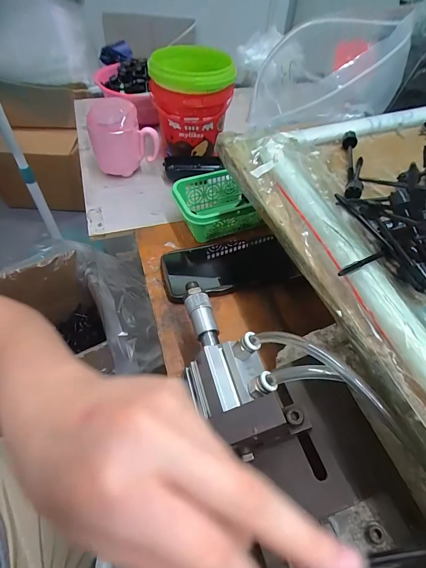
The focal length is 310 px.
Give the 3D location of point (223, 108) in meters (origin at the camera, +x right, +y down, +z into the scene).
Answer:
(0.016, -0.277, 0.491)

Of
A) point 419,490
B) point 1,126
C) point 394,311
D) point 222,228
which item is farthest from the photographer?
point 1,126

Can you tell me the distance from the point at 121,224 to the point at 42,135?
1.302 metres

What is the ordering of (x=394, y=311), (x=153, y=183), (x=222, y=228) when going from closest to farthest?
1. (x=394, y=311)
2. (x=222, y=228)
3. (x=153, y=183)

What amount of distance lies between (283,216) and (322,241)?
48 mm

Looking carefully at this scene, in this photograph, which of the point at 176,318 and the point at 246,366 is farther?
the point at 176,318

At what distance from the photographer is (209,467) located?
0.112m

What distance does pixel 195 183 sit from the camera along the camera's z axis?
1.500 ft

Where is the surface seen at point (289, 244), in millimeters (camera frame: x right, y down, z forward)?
(64, -33, 262)

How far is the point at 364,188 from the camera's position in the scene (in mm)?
299

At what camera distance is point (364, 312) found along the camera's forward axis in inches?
8.04

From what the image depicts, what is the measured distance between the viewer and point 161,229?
471 mm

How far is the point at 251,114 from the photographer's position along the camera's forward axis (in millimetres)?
444

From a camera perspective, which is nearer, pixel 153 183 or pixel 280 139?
pixel 280 139

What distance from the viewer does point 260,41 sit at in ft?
2.539

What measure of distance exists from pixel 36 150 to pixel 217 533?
175.8 centimetres

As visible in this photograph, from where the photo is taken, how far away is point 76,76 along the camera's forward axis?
1243mm

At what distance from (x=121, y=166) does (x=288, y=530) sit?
1.750 feet

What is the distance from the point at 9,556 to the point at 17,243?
162.2cm

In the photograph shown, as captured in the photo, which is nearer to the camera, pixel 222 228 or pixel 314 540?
pixel 314 540

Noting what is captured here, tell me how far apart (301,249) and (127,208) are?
0.325m

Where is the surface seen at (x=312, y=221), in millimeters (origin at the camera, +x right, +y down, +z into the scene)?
(81, -51, 255)

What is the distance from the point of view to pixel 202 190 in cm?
46.3
